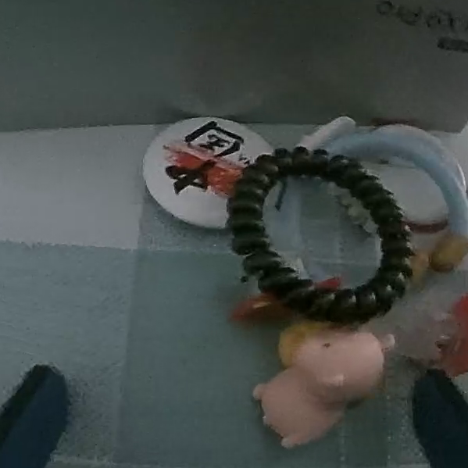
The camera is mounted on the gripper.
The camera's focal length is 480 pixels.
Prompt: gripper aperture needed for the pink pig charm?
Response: roughly 1.8 cm

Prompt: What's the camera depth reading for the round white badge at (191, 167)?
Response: Roughly 13.8 cm from the viewpoint.

